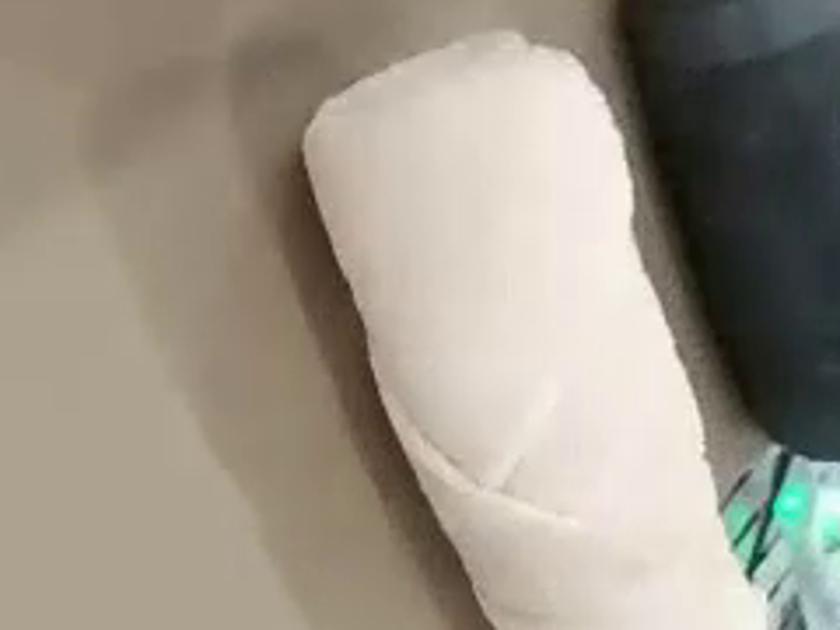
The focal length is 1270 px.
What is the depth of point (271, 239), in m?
0.308
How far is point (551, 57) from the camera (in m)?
0.294
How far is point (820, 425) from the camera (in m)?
0.476
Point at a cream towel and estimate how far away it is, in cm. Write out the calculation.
Pixel: (540, 456)
Endpoints: (415, 472), (688, 381)
Apparent size = sqrt((688 - 415)^2 + (472 - 381)^2) = 288 px
Actual size: about 7.7 cm
Distance from the camera = focal length * actual size / apparent size = 1270 * 7.7 / 288 = 34.0 cm
